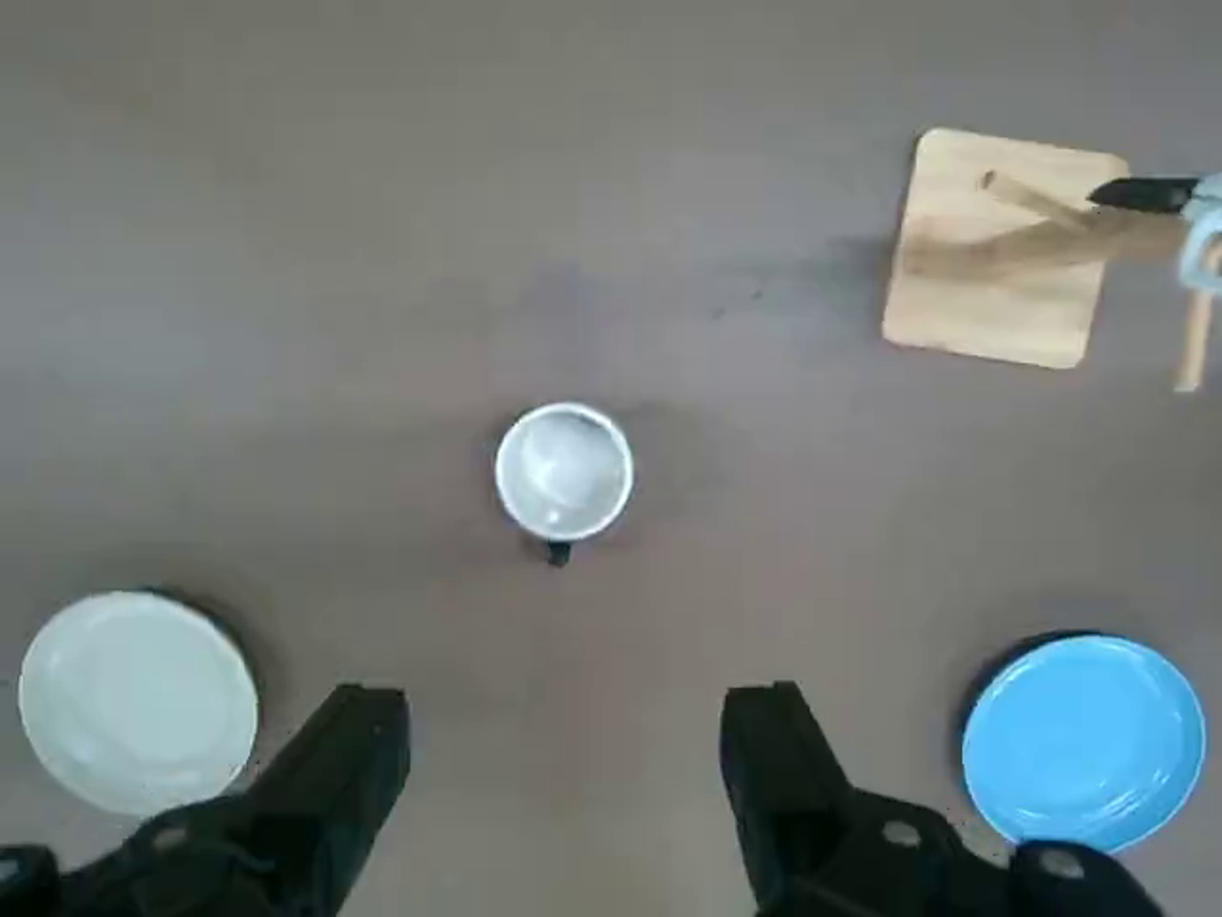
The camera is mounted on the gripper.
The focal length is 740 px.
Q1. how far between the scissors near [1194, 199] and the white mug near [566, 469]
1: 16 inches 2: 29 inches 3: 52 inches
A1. 1

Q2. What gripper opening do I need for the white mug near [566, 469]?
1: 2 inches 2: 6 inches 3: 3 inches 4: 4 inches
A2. 4

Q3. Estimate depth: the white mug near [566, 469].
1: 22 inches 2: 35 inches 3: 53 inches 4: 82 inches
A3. 1

